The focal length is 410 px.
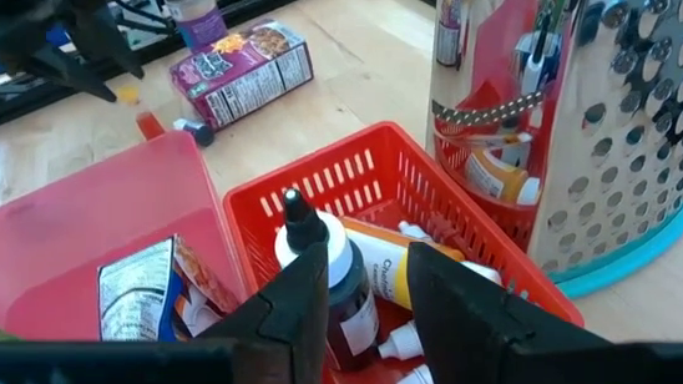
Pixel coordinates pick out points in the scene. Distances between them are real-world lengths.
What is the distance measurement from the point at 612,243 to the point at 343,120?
0.692 ft

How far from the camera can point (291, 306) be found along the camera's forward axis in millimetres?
69

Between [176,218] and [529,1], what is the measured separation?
10.41 inches

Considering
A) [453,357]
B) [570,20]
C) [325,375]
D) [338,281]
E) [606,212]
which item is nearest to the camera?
[453,357]

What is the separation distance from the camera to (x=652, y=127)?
0.151 metres

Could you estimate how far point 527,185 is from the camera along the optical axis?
16.7 cm

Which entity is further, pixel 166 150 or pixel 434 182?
pixel 166 150

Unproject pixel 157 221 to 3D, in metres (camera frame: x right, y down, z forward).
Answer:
(-0.138, 0.022, 0.295)

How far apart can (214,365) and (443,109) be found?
16.9 centimetres

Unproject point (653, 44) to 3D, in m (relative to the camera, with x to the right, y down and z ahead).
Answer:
(0.096, -0.045, 0.126)

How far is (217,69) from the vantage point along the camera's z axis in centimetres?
35.4

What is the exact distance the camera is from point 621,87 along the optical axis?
133mm

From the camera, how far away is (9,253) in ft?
0.847

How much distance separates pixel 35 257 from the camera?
0.268 meters

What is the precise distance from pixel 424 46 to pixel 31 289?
0.386 meters

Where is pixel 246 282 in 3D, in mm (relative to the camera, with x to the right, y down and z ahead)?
(-43, 41, 180)

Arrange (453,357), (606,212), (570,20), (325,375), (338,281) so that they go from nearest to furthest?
(453,357)
(570,20)
(338,281)
(606,212)
(325,375)

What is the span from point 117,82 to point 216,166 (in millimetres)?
241

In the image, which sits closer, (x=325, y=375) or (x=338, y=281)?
(x=338, y=281)

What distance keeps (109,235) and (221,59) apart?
181 millimetres

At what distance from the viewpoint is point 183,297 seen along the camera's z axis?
175 mm

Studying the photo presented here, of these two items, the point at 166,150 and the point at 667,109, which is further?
the point at 166,150

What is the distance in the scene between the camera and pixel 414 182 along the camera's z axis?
0.231 metres
